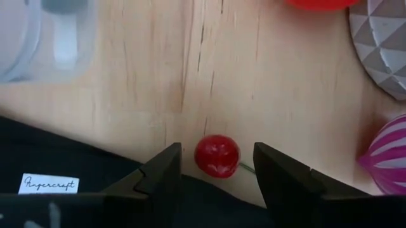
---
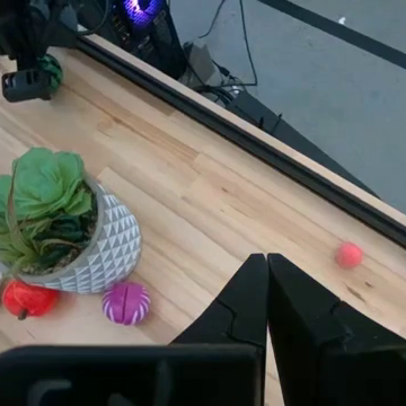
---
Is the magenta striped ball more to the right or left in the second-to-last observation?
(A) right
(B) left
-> (A)
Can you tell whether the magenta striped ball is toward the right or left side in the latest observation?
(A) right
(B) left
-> (B)
